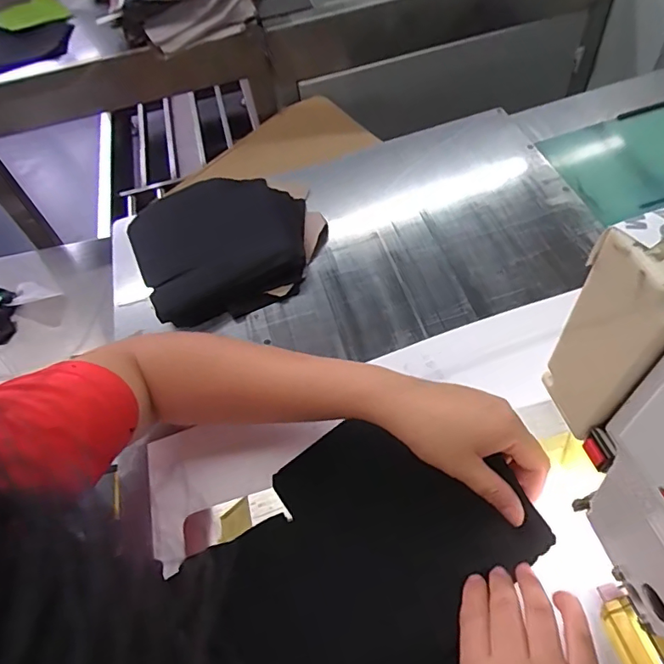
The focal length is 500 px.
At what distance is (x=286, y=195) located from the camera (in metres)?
0.585

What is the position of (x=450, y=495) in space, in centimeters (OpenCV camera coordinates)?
(9.0, 12.4, 37.9)

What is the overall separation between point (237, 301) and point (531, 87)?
866mm

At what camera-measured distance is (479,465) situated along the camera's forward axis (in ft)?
1.112

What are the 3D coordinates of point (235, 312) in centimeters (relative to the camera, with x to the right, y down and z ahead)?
(-9.8, -1.9, 50.8)

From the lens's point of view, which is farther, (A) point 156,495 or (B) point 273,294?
(B) point 273,294

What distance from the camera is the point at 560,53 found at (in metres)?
0.977

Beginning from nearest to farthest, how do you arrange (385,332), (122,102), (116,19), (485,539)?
(485,539) < (385,332) < (116,19) < (122,102)

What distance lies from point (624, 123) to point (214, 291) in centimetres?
52.0

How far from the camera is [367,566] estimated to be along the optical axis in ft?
1.225

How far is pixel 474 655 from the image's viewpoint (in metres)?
0.281

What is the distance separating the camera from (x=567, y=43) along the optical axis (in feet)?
3.158

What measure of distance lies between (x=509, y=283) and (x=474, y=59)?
0.685 meters

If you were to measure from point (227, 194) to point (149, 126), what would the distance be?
5.527ft

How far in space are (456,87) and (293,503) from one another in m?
0.921

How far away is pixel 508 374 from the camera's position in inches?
16.94

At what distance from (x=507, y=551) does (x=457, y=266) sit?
26.6 cm

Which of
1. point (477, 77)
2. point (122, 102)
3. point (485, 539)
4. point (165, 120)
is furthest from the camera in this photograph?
point (165, 120)

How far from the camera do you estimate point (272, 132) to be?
2.888 ft

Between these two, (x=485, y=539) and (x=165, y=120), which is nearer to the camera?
(x=485, y=539)

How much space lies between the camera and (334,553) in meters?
0.379

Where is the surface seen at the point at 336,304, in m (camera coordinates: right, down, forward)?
(0.005, -0.028, 0.501)
